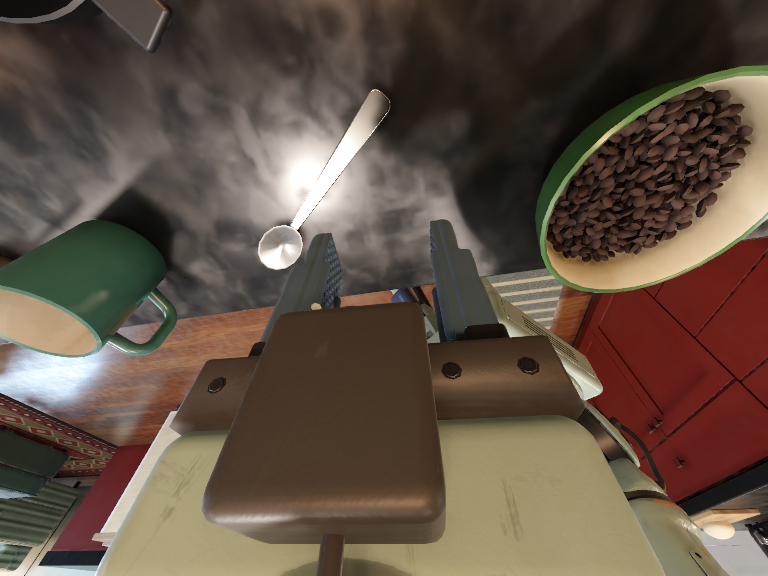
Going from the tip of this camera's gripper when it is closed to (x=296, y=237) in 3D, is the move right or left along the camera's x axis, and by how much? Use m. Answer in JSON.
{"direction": "left", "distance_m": 0.080}

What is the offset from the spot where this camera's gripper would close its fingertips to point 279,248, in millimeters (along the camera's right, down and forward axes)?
(-101, -16, 115)

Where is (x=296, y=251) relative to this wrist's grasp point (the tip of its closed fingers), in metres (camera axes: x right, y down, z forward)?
(-0.084, -0.013, 0.112)

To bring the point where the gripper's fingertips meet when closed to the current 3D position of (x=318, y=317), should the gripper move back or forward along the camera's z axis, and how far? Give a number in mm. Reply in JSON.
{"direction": "back", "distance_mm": 100}

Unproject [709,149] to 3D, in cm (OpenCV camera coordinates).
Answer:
(20.3, -8.6, 17.4)

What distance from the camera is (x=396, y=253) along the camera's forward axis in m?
0.277

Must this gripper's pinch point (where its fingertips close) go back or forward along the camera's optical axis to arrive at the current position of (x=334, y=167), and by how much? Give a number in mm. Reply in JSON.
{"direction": "forward", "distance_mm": 61}

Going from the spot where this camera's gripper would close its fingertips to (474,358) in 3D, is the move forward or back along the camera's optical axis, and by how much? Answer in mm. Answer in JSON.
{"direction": "back", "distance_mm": 88}

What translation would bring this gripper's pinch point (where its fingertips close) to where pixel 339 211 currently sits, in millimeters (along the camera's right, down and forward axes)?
(-39, -46, 91)

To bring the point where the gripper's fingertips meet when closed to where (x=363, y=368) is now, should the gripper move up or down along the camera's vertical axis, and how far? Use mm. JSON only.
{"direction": "down", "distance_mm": 35}

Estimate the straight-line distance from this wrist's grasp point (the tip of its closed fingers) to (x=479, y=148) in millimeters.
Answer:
124

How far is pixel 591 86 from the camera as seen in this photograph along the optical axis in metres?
0.187

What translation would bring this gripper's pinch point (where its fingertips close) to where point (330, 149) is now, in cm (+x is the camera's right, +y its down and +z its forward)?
(-4.1, -8.4, 5.8)

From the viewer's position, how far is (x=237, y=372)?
0.250ft

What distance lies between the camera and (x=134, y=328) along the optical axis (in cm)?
178.7

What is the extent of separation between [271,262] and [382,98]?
175 millimetres

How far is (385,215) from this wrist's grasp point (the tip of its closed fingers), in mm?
103

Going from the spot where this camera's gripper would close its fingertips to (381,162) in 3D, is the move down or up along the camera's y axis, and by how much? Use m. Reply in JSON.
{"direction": "up", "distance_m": 0.077}
